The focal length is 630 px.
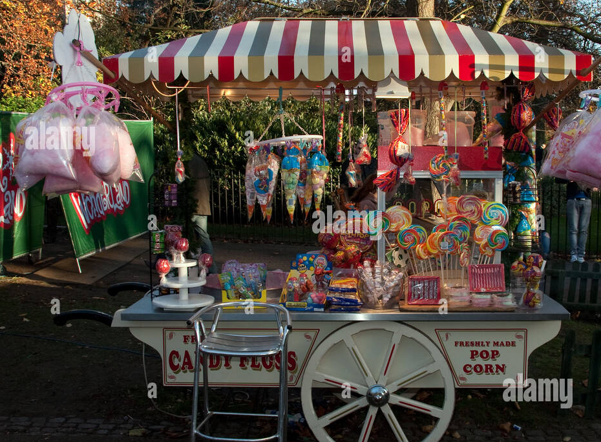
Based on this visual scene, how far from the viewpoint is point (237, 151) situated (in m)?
15.0

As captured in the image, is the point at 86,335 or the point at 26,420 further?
the point at 86,335

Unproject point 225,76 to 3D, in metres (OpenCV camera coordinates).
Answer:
(-0.52, -1.01, 4.54)

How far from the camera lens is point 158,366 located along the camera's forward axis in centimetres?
608

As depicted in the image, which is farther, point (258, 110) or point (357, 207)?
point (258, 110)

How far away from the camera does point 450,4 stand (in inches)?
577

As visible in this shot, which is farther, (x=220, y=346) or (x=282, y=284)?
(x=282, y=284)

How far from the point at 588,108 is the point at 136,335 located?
349cm

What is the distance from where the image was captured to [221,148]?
49.7 feet

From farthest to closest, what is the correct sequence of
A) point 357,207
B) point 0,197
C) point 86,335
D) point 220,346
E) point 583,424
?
point 0,197 > point 86,335 > point 357,207 > point 583,424 > point 220,346

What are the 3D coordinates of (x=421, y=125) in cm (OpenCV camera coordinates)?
(108, -85, 564)

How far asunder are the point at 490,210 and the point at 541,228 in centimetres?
265

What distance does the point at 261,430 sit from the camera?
4668mm

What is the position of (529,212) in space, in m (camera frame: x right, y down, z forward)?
(1.78, -0.07, 4.83)

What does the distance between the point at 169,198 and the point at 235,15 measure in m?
9.81

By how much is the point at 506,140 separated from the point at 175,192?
2653 millimetres

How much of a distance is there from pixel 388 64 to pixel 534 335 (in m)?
2.08

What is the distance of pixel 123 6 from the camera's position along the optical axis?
18.4 metres

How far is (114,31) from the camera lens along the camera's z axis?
60.6ft

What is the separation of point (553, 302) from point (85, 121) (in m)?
3.47

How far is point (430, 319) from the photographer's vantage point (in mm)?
3951

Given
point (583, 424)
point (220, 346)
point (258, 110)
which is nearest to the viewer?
point (220, 346)

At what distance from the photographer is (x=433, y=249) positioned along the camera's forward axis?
4295mm
